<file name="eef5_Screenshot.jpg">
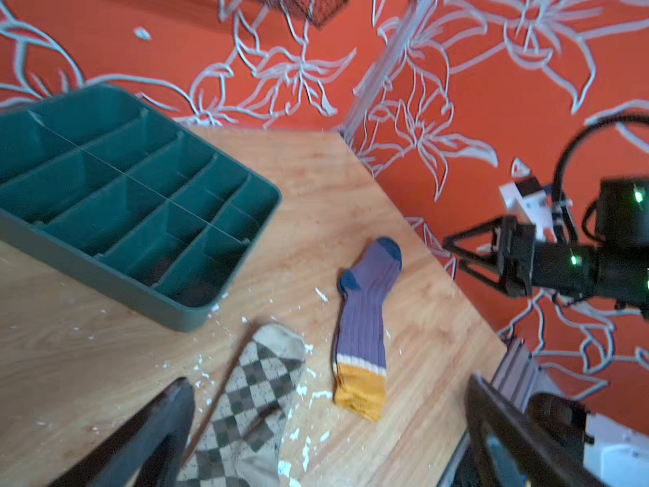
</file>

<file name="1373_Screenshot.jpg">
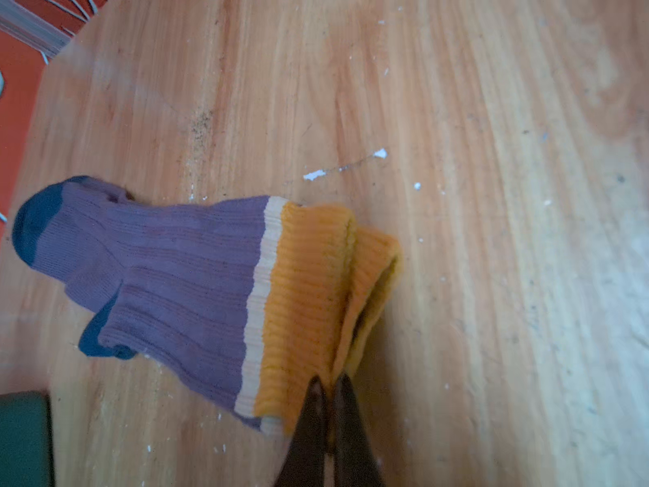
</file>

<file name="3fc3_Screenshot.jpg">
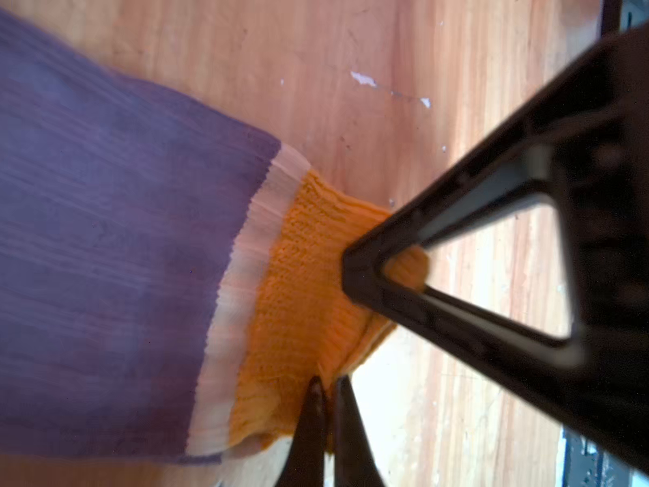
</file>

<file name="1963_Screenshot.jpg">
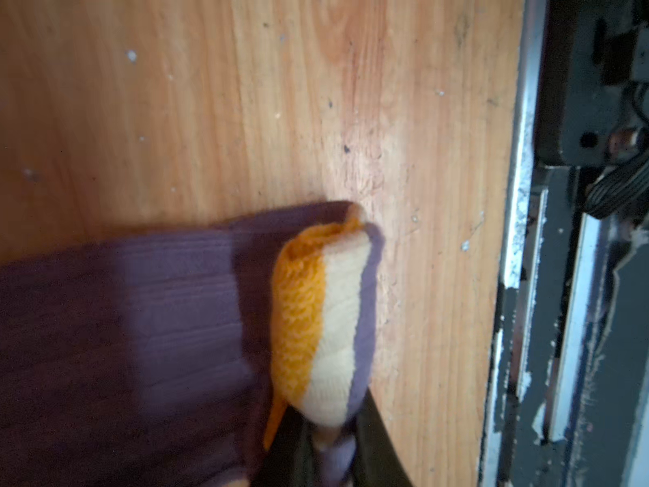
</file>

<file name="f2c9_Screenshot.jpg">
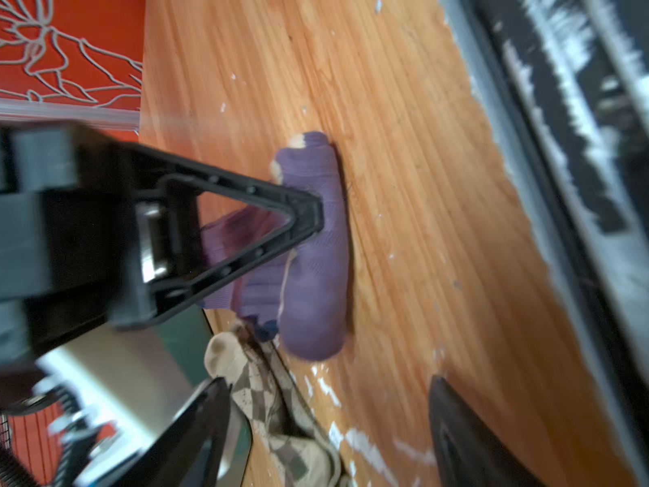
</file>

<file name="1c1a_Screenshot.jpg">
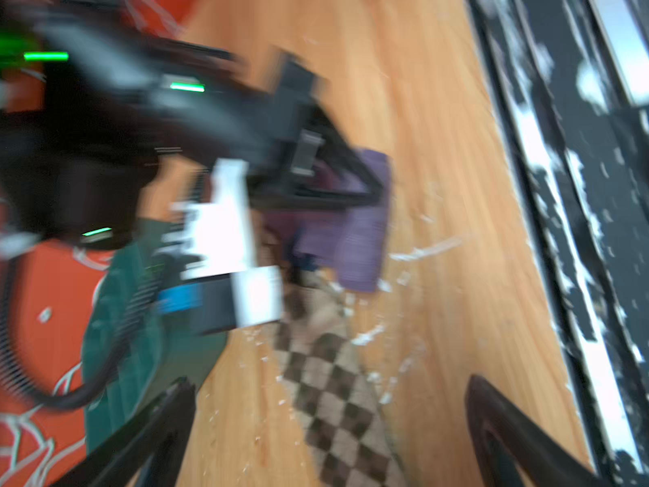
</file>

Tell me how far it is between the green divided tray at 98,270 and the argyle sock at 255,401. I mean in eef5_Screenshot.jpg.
21.5 cm
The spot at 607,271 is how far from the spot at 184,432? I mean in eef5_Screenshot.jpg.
Approximately 39.8 cm.
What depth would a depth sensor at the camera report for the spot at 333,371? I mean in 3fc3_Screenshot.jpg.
I'd say 9.1 cm.
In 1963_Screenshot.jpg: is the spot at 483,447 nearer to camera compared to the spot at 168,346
No.
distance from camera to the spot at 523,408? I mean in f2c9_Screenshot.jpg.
Estimated at 8.8 cm.
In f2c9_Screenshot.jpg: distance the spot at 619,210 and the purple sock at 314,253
Straight line: 9.9 cm.
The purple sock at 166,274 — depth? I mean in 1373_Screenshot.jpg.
I'd say 15.8 cm.
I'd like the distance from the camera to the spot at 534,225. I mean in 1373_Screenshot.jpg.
Maybe 8.5 cm.
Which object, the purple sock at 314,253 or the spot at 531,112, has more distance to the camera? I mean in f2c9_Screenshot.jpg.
Probably the purple sock at 314,253.
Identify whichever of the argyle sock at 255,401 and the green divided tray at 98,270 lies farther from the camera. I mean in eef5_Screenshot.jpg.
The argyle sock lies farther out.
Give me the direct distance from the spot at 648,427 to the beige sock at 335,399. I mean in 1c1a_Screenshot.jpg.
About 17.8 cm, straight-line.
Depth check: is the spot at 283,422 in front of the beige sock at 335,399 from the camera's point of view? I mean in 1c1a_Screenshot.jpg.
No.
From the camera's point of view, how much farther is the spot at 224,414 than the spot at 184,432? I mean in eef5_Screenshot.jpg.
Roughly 21.2 cm.
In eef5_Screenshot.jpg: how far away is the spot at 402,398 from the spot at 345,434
Roughly 11.8 cm in a straight line.
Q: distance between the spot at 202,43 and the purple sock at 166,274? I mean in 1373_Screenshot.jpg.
Approximately 16.6 cm.
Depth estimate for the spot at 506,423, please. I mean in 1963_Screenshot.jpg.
The camera is 14.9 cm from the spot at 506,423.
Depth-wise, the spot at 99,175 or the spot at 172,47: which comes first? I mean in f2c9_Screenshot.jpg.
Going with the spot at 99,175.
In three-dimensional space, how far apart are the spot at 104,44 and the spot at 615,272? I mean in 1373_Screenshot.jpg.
47.6 cm or so.
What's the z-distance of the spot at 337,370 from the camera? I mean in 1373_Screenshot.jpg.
9.2 cm, roughly.
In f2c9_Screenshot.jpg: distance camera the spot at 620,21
It's roughly 6.1 cm from the lens.
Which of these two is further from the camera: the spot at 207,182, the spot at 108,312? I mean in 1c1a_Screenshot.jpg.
The spot at 108,312 lies farther out.
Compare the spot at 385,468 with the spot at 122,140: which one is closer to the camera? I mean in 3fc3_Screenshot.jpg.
The spot at 122,140, I think.
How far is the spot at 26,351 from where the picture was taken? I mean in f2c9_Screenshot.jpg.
Estimated at 7.5 cm.
